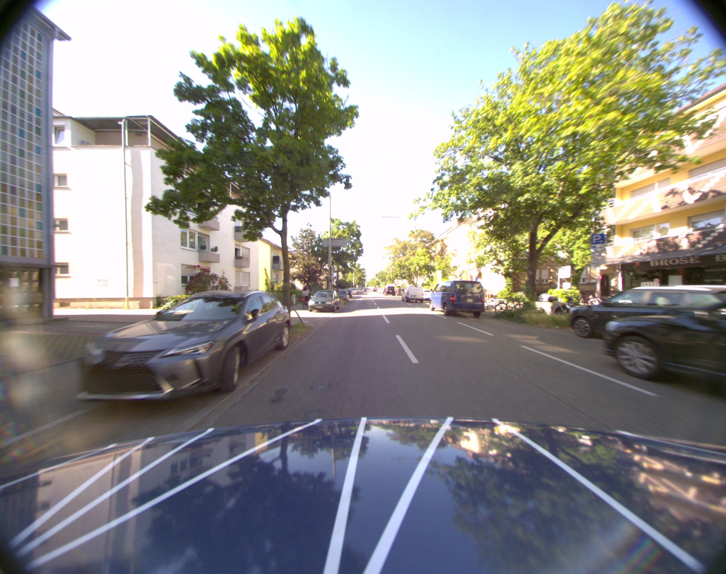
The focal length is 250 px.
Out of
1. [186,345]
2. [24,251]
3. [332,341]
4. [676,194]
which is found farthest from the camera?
[676,194]

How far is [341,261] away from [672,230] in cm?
2337

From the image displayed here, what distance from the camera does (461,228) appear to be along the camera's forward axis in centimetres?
4747

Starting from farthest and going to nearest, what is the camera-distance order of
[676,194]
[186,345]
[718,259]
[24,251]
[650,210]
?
[650,210] > [676,194] > [718,259] > [24,251] > [186,345]

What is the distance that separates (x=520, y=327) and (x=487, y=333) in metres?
2.94

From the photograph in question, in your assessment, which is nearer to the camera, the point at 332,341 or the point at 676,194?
the point at 332,341

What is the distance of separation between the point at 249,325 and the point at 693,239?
22.1m

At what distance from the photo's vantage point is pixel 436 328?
31.2 ft

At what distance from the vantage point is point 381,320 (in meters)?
12.4

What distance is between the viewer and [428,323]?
1088cm

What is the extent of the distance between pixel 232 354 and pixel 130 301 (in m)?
17.9

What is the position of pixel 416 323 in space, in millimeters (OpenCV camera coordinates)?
(2232, 1429, 10955)

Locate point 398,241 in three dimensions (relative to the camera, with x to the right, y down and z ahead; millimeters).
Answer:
(7714, -10890, 57000)

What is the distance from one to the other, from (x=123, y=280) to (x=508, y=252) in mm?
31365

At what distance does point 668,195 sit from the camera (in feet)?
48.7

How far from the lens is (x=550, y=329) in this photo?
9.78 m

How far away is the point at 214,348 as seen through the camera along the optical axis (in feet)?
11.6

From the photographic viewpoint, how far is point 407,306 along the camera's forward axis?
2016 cm

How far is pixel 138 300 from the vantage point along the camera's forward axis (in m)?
16.2

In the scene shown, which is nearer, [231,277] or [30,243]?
[30,243]

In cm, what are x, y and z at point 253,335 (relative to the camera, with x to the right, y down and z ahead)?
(-200, 82, 460)

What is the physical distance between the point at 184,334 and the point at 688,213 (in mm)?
25161
